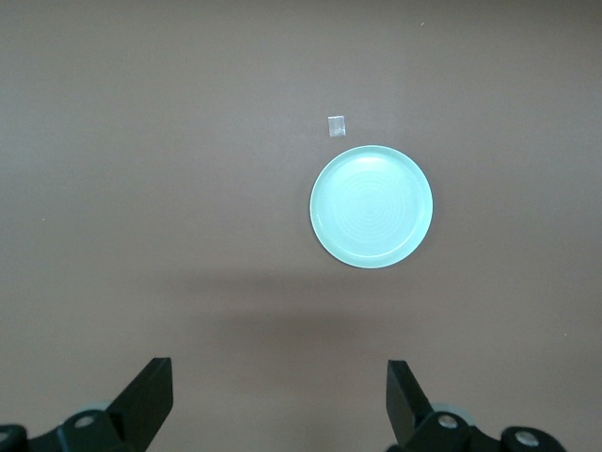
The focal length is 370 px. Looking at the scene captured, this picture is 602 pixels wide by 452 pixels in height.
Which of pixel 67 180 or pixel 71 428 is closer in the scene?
pixel 71 428

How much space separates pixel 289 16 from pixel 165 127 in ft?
0.808

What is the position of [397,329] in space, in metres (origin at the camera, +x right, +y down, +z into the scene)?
(0.150, 0.158, 0.583)

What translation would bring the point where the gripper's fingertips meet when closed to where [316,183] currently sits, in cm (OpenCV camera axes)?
(2.9, -13.3, 38.6)

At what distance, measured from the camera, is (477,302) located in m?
0.578

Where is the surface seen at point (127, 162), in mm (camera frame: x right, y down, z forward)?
(-270, -103, 554)

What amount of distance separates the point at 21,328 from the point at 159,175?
33.9cm

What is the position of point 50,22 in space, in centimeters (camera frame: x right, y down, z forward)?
(-37.2, -30.5, 53.1)

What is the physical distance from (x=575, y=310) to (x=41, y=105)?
889mm

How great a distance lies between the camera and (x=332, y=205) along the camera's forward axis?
21.99 inches

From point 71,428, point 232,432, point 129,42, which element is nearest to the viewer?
point 71,428

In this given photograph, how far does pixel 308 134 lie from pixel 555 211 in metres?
0.400

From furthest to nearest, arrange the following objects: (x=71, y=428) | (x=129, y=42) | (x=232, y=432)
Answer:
(x=232, y=432) > (x=129, y=42) > (x=71, y=428)

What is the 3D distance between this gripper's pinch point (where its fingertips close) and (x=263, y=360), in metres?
0.453

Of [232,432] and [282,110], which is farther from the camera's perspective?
[232,432]

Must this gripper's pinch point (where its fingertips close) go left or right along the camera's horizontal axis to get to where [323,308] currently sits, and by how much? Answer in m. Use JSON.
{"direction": "right", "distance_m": 0.041}

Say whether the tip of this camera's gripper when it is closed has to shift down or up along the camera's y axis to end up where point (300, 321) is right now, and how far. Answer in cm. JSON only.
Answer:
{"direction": "down", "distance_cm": 8.4}

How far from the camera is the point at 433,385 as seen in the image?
594mm

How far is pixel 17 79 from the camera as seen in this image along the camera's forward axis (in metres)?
0.541

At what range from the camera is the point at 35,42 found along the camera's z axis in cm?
53.5

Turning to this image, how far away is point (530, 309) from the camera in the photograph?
57.9cm

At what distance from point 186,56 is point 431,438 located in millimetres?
578

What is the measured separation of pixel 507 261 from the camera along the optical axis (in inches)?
22.45

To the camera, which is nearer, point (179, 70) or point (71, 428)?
point (71, 428)

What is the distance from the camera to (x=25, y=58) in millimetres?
537

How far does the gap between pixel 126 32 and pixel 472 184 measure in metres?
0.566

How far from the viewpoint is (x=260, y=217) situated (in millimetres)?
564
